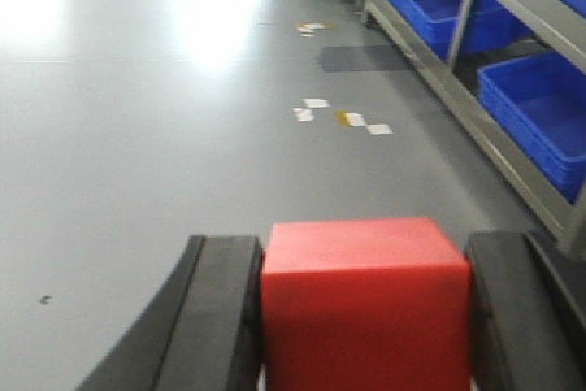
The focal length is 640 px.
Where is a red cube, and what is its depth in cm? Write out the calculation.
Position in the image: (365, 295)
Edge pixels: (264, 327), (468, 325)
Size in pixels = sqrt((468 - 264)^2 + (327 - 325)^2) = 204 px
Real size ≈ 3.2 cm
Depth = focal length * real size / size in pixels = 640 * 3.2 / 204 = 10.0 cm
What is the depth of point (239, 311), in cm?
9.1
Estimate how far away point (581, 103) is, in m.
1.83
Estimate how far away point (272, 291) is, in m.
0.10
